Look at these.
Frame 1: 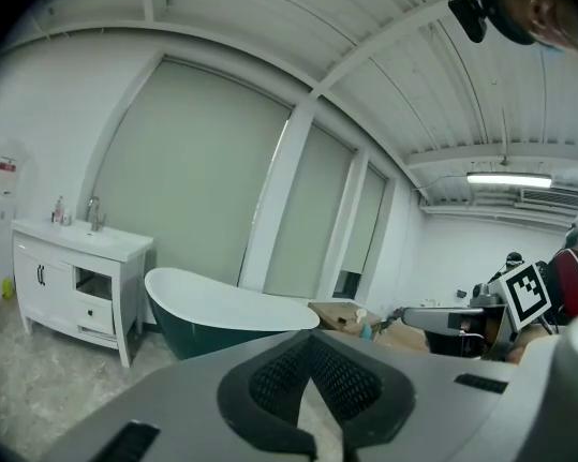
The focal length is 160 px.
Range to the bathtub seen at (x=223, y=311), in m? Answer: 1.22 m.
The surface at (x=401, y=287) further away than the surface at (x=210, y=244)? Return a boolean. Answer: True
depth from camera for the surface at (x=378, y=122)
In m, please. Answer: 1.83 m.
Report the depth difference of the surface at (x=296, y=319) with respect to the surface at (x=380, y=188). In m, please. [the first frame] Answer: -1.26 m.
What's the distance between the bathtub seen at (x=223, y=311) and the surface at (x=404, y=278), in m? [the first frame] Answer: 3.41 m.
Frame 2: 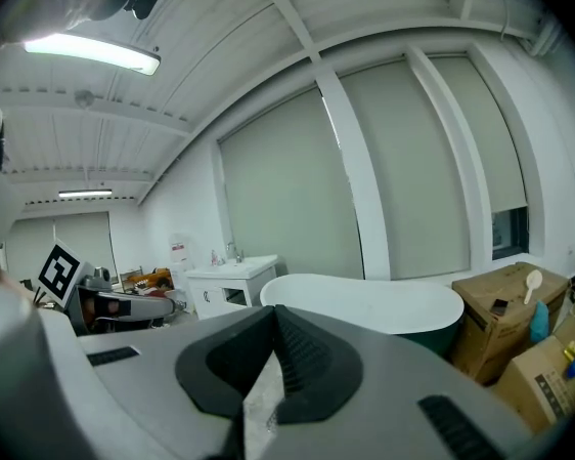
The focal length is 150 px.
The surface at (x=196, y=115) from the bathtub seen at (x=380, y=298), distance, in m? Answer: 2.94 m.
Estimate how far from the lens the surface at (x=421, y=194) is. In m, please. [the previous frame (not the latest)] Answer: 2.87 m.
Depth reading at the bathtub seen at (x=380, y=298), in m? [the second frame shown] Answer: 1.04 m.
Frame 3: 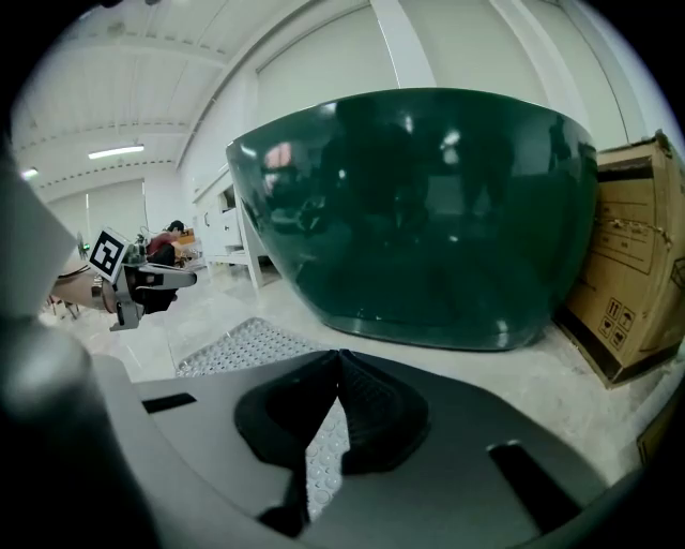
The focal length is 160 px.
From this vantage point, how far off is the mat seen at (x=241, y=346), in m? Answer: 0.42 m.
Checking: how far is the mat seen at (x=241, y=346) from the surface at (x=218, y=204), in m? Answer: 1.04 m.
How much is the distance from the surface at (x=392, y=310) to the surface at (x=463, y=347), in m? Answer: 0.22 m.
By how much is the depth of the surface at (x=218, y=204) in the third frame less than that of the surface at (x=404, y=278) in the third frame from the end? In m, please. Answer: 1.88 m.
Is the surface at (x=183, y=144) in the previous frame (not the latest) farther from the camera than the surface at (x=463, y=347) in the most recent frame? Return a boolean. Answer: True
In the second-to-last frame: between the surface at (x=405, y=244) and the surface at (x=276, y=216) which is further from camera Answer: The surface at (x=276, y=216).
